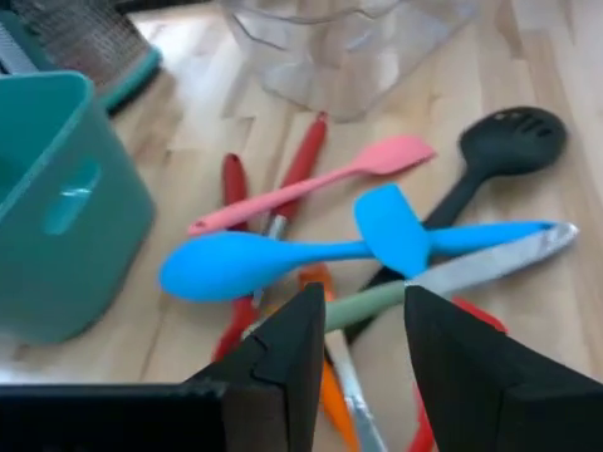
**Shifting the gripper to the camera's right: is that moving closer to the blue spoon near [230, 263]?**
No

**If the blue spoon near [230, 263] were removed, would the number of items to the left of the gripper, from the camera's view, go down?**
Yes

